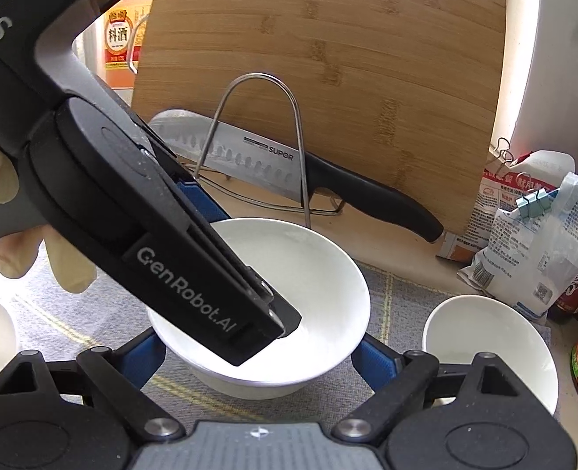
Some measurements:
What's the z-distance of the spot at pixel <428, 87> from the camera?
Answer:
Approximately 24 cm
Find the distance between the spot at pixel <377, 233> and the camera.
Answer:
Approximately 34 cm
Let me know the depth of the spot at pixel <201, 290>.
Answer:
Approximately 8 cm
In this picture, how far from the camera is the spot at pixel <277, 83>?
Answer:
Approximately 24 cm
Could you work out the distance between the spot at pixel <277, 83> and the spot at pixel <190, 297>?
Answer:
Approximately 21 cm
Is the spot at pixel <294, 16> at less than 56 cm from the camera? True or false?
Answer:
True
